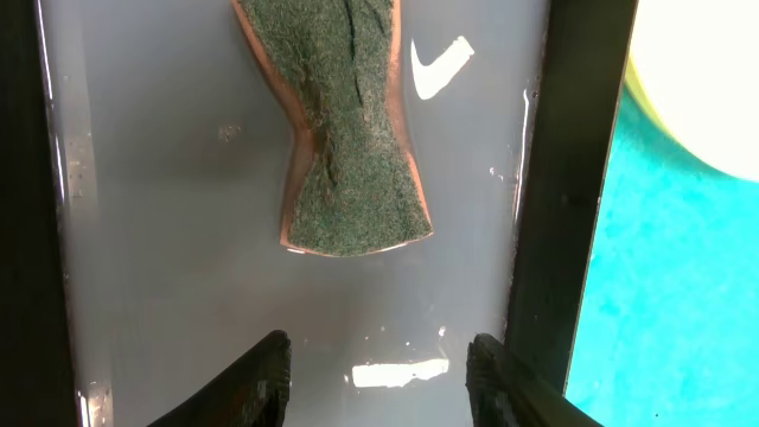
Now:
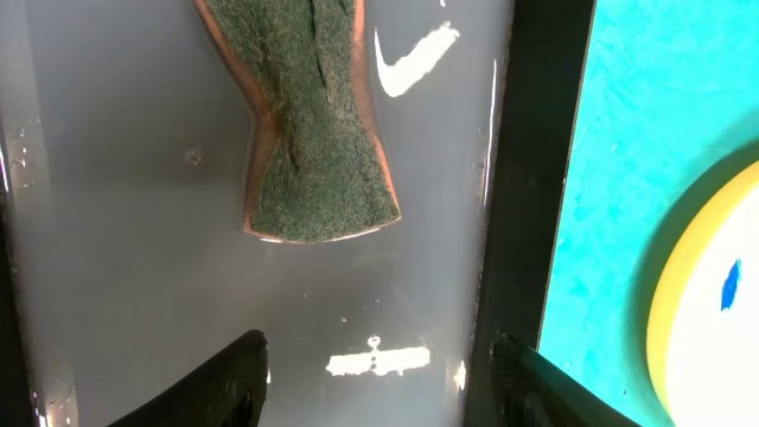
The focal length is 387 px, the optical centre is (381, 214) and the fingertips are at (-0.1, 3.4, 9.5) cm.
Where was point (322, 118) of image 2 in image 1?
[359, 135]
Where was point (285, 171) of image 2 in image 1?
[322, 186]
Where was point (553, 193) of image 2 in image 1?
[587, 213]
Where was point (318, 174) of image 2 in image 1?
[355, 190]
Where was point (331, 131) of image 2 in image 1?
[367, 148]
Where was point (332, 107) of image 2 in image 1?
[368, 125]
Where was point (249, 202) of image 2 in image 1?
[286, 214]
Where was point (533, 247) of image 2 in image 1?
[565, 265]
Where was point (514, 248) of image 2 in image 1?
[545, 265]
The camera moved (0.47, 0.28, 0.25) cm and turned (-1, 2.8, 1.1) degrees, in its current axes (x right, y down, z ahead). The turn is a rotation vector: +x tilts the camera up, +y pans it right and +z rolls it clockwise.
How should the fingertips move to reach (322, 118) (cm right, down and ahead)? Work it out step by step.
Match in image 1: (359, 135)
Lens distortion: small
Without the rotation = (359, 135) rotated by (1, -2.8, -1.1) degrees = (338, 128)
Parallax in x = 338 − 322 = 16 px
Pixels from centre = 338 − 381 = -43 px
Depth = (focal length × move right − pixels from centre × move ahead) ÷ parallax = (387 × 0.47 − (-43) × 0.25) ÷ 16 = (181.89 − (-10.75)) ÷ 16 = 192.64 ÷ 16 = 12.0 cm
Right of the camera = (x − centre x) × depth ÷ focal length = (322 − 381) × 12.0 ÷ 387 = -1.8 cm
Down from the camera = (y − centre y) × depth ÷ focal length = (118 − 214) × 12.0 ÷ 387 = -3.0 cm
From the fingertips = (right, down, depth) − fingertips = (-1.8, -3.0, 12.0) − (-0.1, 3.4, 9.5) = (-1.7, -6.4, 2.5) cm
Between the fingers? no
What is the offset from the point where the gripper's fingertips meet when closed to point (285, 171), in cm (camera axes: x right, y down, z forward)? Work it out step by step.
Match in image 1: (322, 186)
Lens distortion: small
Without the rotation = (322, 186) rotated by (1, -2.8, -1.1) degrees = (302, 180)
Parallax in x = 302 − 285 = 17 px
Pixels from centre = 302 − 381 = -79 px
Depth = (focal length × move right − pixels from centre × move ahead) ÷ parallax = (387 × 0.47 − (-79) × 0.25) ÷ 17 = (181.89 − (-19.75)) ÷ 17 = 201.64 ÷ 17 = 11.9 cm
Right of the camera = (x − centre x) × depth ÷ focal length = (285 − 381) × 11.9 ÷ 387 = -3.0 cm
Down from the camera = (y − centre y) × depth ÷ focal length = (171 − 214) × 11.9 ÷ 387 = -1.3 cm
From the fingertips = (right, down, depth) − fingertips = (-3.0, -1.3, 11.9) − (-0.1, 3.4, 9.5) = (-2.9, -4.7, 2.4) cm
Between the fingers? no
